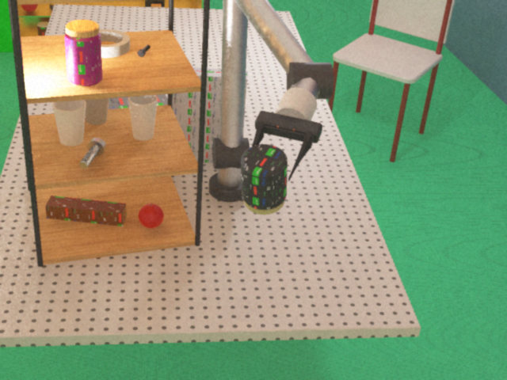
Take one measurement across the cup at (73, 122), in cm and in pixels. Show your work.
Real span ≈ 6.1 cm
Opposite edges: (56, 124), (84, 122)
Span in pixels = √((84 - 56)² + (124 - 122)²) = 28 px
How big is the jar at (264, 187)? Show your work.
Real span ≈ 13.4 cm
Opposite edges: (264, 144), (264, 214)
Span in pixels = 214 - 144 = 70 px
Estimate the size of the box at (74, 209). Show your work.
Real span ≈ 19.4 cm
Opposite edges: (45, 206), (126, 215)
Span in pixels = √((126 - 45)² + (215 - 206)²) = 81 px
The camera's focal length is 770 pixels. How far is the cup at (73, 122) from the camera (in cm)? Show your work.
Depth = focal length × real span / span in pixels = 770 × 6.1 / 28 = 167.8 cm
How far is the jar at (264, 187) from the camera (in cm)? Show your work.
Depth = focal length × real span / span in pixels = 770 × 13.4 / 70 = 147.4 cm
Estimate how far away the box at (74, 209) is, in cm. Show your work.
Depth = focal length × real span / span in pixels = 770 × 19.4 / 81 = 184.4 cm
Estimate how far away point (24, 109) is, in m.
1.499
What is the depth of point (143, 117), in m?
1.750
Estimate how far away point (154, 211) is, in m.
1.812
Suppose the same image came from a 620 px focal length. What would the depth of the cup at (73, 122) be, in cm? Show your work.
Depth = focal length × real span / span in pixels = 620 × 6.1 / 28 = 135.1 cm
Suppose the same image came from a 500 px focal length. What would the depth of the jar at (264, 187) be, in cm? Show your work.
Depth = focal length × real span / span in pixels = 500 × 13.4 / 70 = 95.7 cm
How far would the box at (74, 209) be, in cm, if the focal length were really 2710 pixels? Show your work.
Depth = focal length × real span / span in pixels = 2710 × 19.4 / 81 = 649.1 cm
